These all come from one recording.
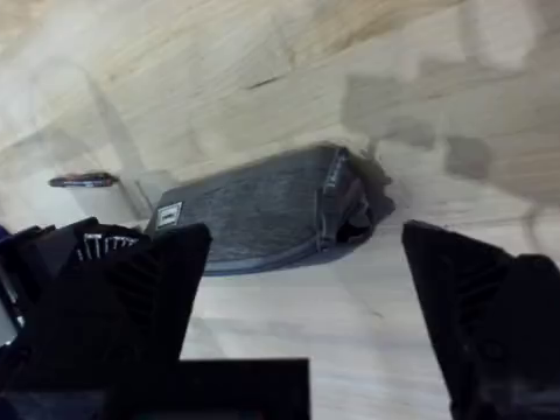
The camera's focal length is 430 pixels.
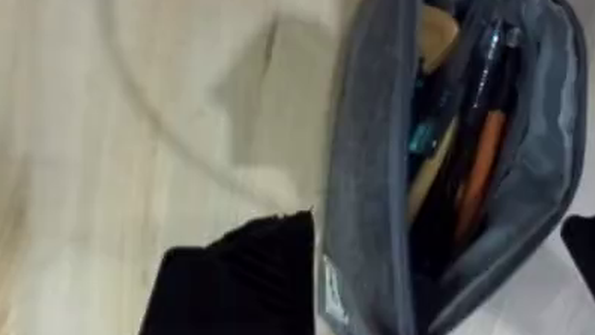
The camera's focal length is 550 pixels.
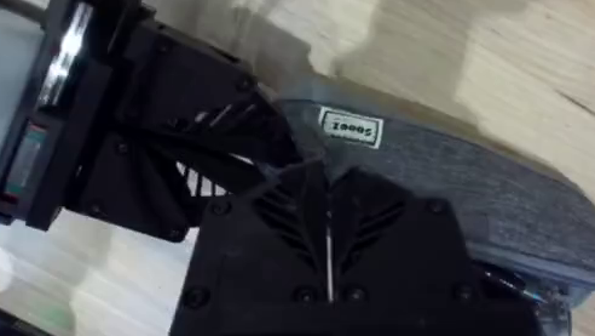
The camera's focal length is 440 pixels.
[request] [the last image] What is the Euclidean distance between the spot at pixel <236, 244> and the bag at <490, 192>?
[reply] Close to 15.3 centimetres.
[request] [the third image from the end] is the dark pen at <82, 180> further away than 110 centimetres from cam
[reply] no
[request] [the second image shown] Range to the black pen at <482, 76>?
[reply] 27.6 centimetres.
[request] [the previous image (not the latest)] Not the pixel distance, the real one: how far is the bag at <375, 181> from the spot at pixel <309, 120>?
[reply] 8.5 centimetres or so.
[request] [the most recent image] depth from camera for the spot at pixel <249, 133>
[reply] The camera is 20.3 centimetres from the spot at pixel <249, 133>.
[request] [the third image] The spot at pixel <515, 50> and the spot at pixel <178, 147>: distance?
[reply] 20.7 centimetres or so.
